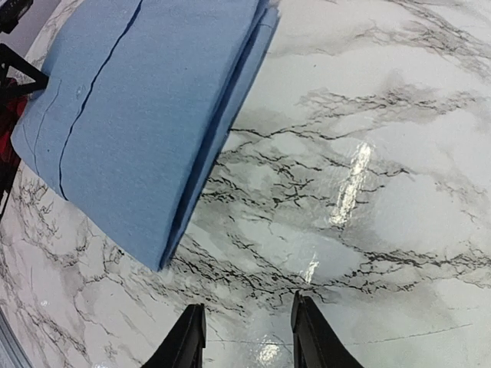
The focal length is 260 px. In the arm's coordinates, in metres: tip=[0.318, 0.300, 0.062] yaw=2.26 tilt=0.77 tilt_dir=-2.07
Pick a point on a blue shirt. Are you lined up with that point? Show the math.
Blue shirt: at (146, 115)
Where the gripper would land if lowered vertically: (273, 293)
Gap right in the picture ≈ -0.083 m
Gap up in the picture ≈ 0.119 m
Picture right, in the arm's axes = (cos(yaw), sin(yaw)) = (cos(2.26), sin(2.26)) = (-0.636, 0.772)
Picture up, in the arm's axes = (-sin(yaw), cos(yaw)) = (-0.772, -0.636)
Move = gap right × picture right + gap up × picture up = -0.083 × (-0.636, 0.772) + 0.119 × (-0.772, -0.636) = (-0.039, -0.140) m
Target = tip + move = (0.318, 0.300) + (-0.039, -0.140) = (0.279, 0.160) m
Distance to move = √((-0.039)² + (-0.140)²) = 0.145 m
Lined up (within 0.02 m)? 0.145 ≥ 0.02, so no
